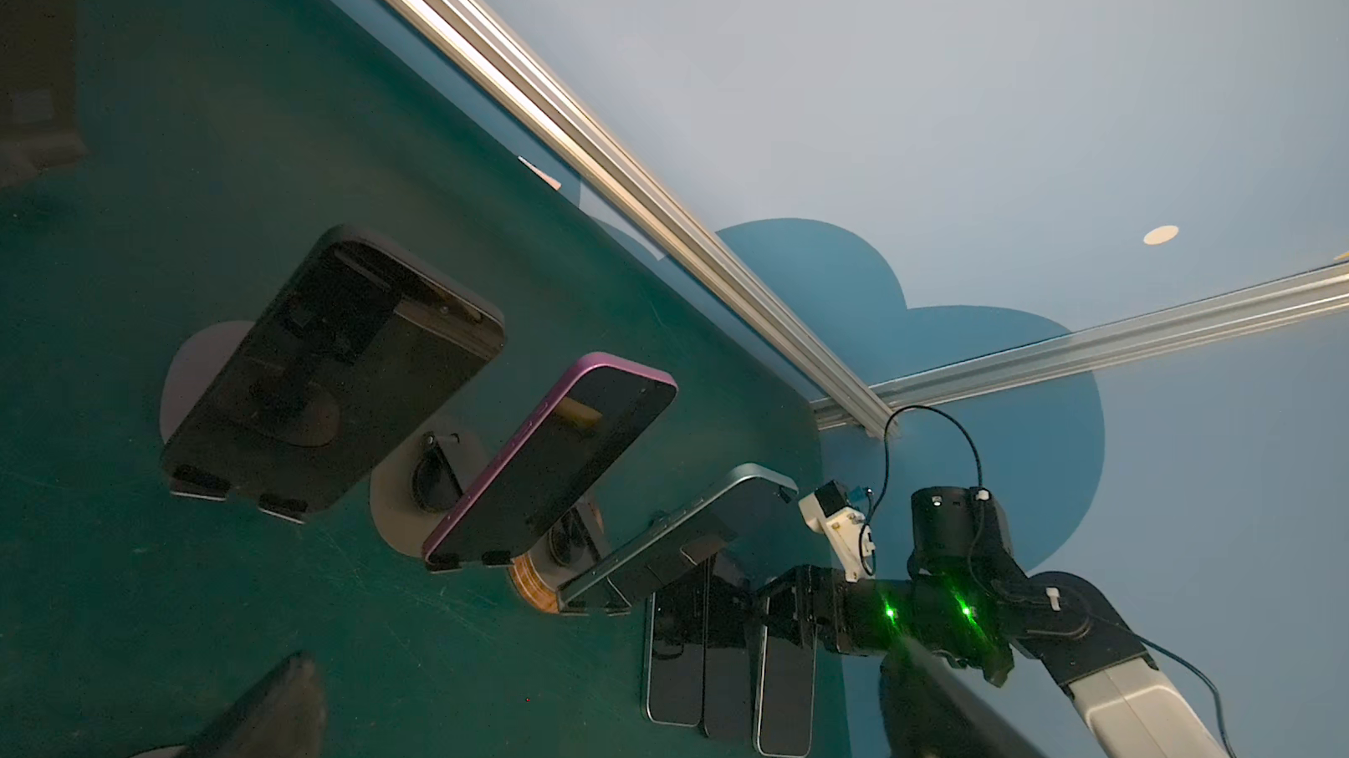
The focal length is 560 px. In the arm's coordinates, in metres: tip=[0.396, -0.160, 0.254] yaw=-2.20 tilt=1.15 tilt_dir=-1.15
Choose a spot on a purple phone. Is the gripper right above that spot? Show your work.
Purple phone: at (607, 397)
Spot straight below the gripper: (176, 659)
Offset right in the picture ≈ 0.102 m
Offset up in the picture ≈ 0.098 m
Picture right, in the arm's axes = (cos(yaw), sin(yaw)) = (cos(-2.20), sin(-2.20)) = (-0.589, -0.808)
Picture up, in the arm's axes = (-sin(yaw), cos(yaw)) = (0.808, -0.589)
Move = offset right × picture right + offset up × picture up = 0.102 × (-0.589, -0.808) + 0.098 × (0.808, -0.589) = (0.019, -0.140) m
Target = tip + move = (0.396, -0.160) + (0.019, -0.140) = (0.415, -0.300) m
Distance to move = √(0.019² + (-0.140)²) = 0.141 m
Lined up (within 0.02 m)? 0.141 ≥ 0.02, so no
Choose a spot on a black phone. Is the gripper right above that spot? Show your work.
Black phone: at (674, 631)
Spot straight below the gripper: (176, 659)
Offset right in the picture ≈ 0.348 m
Offset up in the picture ≈ 0.011 m
Picture right, in the arm's axes = (cos(yaw), sin(yaw)) = (cos(-2.20), sin(-2.20)) = (-0.589, -0.808)
Picture up, in the arm's axes = (-sin(yaw), cos(yaw)) = (0.808, -0.589)
Move = offset right × picture right + offset up × picture up = 0.348 × (-0.589, -0.808) + 0.011 × (0.808, -0.589) = (-0.196, -0.288) m
Target = tip + move = (0.396, -0.160) + (-0.196, -0.288) = (0.200, -0.448) m
Distance to move = √((-0.196)² + (-0.288)²) = 0.348 m
Lined up (within 0.02 m)? 0.348 ≥ 0.02, so no
